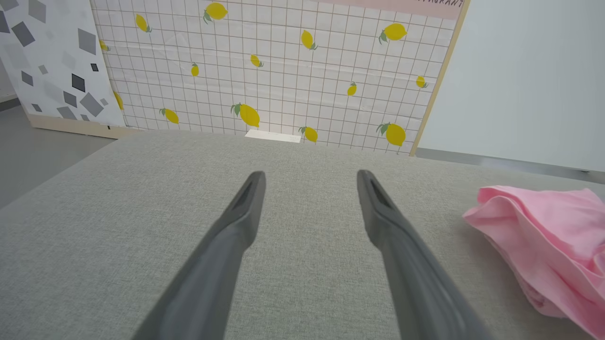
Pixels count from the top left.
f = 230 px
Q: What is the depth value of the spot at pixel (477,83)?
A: 0.919 m
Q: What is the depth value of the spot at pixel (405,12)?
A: 0.706 m
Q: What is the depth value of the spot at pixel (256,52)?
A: 0.808 m
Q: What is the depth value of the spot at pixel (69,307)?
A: 0.164 m
